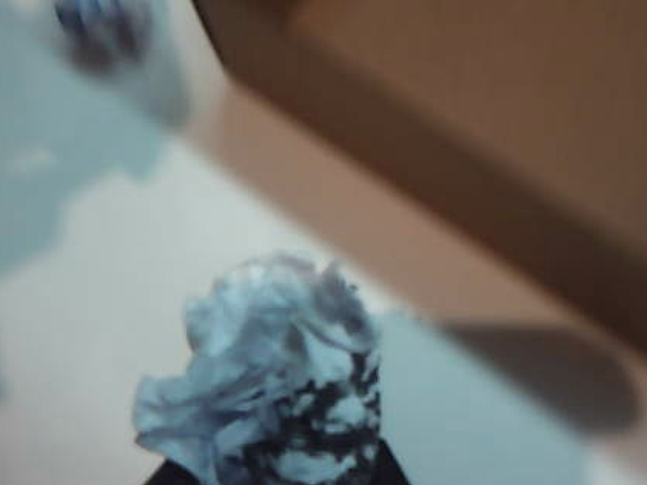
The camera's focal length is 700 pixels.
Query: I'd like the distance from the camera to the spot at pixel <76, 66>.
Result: 0.26 m.
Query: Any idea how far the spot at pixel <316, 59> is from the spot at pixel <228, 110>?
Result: 0.07 m.
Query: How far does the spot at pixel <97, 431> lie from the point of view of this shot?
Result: 0.22 m.
